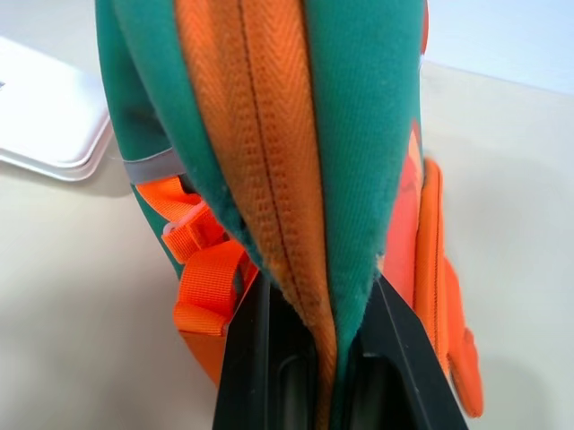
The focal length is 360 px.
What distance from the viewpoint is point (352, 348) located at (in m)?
0.06

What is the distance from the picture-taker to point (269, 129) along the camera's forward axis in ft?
0.18

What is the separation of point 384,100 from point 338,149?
1.1cm

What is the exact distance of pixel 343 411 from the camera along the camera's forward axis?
66 millimetres

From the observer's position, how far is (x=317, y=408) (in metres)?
0.07

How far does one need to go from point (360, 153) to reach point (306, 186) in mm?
10

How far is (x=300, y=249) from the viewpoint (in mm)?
58

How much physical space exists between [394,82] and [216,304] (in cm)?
7.3

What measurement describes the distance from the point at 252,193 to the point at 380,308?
0.102 ft

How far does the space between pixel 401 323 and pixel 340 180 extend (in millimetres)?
28

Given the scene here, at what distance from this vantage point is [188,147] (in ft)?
0.20

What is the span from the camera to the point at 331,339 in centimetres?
6.0

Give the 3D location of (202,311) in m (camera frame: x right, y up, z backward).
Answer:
(-0.022, -0.027, -0.099)

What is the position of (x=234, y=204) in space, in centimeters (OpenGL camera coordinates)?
(-0.8, 0.2, -6.1)

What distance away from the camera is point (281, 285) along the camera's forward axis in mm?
60

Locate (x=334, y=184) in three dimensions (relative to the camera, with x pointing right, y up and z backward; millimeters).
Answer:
(8, 5, -57)

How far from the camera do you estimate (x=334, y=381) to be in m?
0.06
